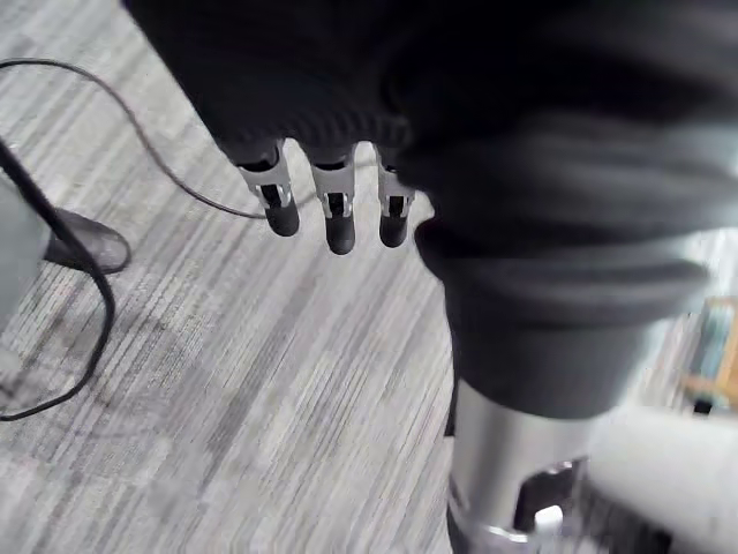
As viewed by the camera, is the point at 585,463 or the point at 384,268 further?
the point at 384,268

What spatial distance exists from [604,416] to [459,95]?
0.072 meters

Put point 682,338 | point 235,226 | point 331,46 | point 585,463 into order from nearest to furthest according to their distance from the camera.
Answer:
point 331,46 < point 585,463 < point 235,226 < point 682,338

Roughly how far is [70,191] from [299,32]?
55.7cm

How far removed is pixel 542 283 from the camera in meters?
0.063

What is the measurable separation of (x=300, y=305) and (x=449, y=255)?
22.21 inches

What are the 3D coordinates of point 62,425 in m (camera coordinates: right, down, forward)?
(-0.436, 0.189, 0.491)

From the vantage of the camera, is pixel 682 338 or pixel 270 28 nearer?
pixel 270 28

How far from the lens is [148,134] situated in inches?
19.10

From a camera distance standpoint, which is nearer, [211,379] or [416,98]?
[416,98]

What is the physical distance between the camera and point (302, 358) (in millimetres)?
632

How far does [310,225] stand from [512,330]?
22.15 inches

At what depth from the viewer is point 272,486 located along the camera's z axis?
63.6cm

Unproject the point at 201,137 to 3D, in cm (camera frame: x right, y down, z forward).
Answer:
(-25.5, -22.0, 51.3)

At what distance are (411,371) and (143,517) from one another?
0.506 metres

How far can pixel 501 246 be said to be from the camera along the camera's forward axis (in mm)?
66

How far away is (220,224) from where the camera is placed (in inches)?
21.42

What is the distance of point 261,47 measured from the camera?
0.212 ft

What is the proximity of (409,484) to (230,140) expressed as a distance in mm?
834

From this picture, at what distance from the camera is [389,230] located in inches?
7.00

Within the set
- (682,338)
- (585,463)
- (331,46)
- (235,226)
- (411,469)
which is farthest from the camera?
(682,338)

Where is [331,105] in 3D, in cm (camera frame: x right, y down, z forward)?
(-1.0, -3.9, 7.6)

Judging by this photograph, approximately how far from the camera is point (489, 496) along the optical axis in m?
0.108
